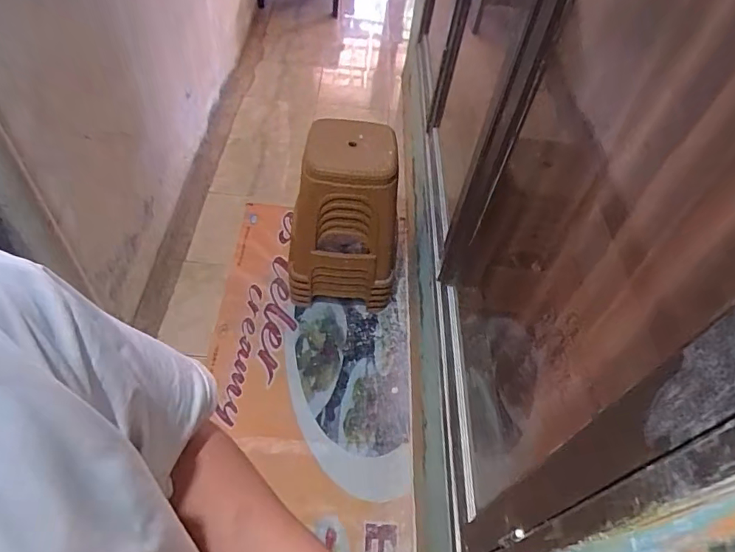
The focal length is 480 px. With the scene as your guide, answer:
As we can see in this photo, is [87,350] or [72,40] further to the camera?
[72,40]

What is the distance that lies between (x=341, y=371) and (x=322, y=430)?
20.9 centimetres

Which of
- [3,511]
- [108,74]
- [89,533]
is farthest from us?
[108,74]

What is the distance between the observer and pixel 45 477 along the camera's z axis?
0.738 feet

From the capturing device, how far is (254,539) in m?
0.375

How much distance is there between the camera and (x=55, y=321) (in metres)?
0.253

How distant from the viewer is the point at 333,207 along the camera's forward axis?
4.585 feet

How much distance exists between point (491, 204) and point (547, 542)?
0.699m

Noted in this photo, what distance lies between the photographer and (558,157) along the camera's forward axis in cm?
133.2

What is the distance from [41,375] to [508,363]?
1.507 meters

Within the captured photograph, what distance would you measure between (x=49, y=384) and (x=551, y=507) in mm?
587

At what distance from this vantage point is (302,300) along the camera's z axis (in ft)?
5.638

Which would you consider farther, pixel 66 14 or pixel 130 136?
pixel 130 136

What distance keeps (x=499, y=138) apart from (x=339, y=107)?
5.729 ft

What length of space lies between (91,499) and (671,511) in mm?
424

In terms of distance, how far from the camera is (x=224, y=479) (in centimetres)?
40.0

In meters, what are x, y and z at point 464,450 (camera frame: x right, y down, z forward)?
(0.228, 0.410, 1.123)

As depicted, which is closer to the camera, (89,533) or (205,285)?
(89,533)

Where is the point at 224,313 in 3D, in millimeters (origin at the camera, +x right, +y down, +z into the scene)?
(-494, 129, 1654)

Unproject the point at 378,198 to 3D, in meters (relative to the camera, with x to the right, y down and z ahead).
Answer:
(0.033, -0.222, 1.365)

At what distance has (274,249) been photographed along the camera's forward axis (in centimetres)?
180.5

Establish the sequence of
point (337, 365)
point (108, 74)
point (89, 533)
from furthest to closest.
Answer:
point (337, 365) > point (108, 74) > point (89, 533)

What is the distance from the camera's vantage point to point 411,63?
2.394 m
